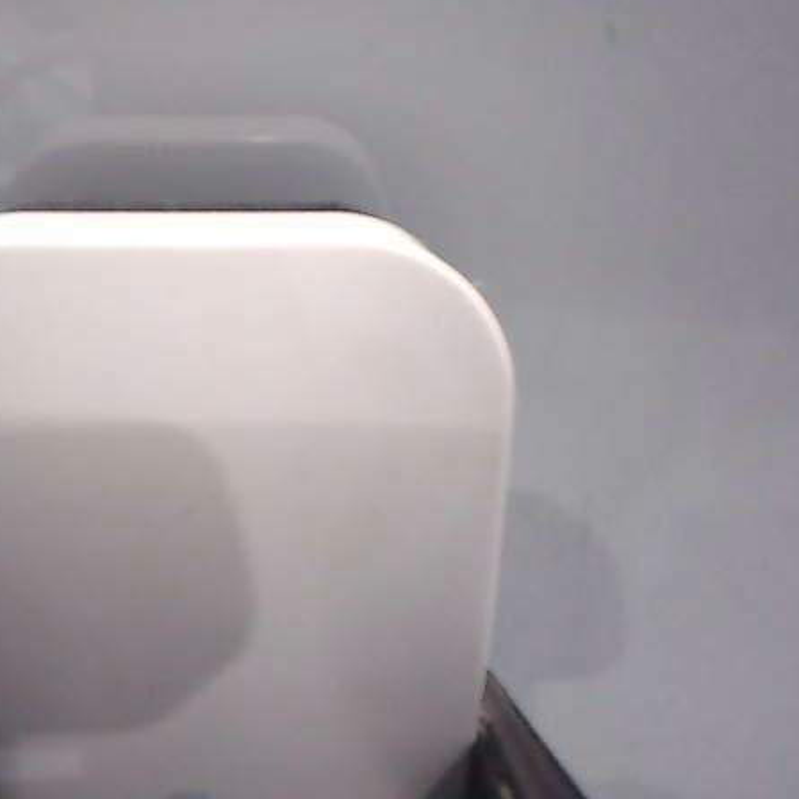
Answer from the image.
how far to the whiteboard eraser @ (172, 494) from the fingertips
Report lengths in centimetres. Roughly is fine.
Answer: 4
